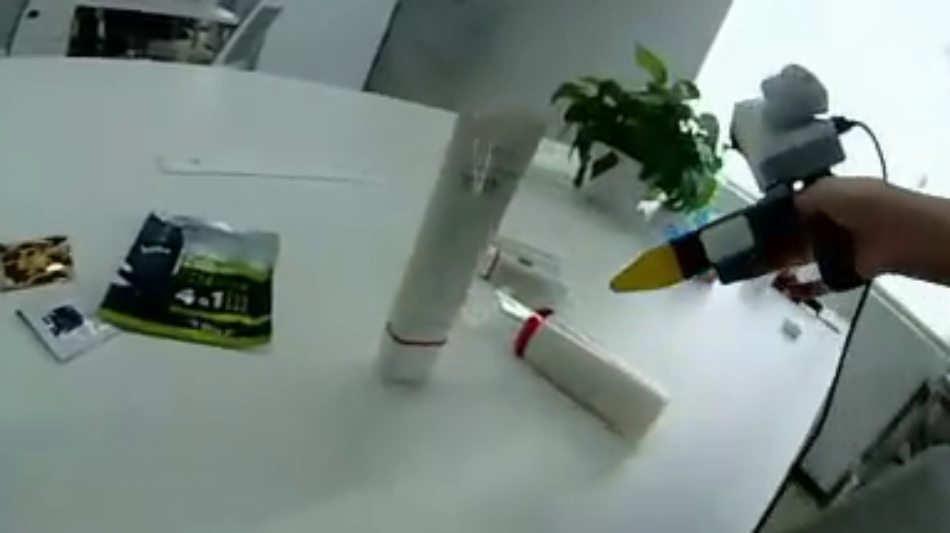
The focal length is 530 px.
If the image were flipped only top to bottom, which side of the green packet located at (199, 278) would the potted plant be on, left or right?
Right.
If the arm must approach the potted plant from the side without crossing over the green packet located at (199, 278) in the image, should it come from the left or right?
Right.
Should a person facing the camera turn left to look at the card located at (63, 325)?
No.
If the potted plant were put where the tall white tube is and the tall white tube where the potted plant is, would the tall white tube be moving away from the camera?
Yes.
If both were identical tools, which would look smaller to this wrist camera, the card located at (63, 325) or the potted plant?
The potted plant.
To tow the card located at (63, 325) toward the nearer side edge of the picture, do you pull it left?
Yes.
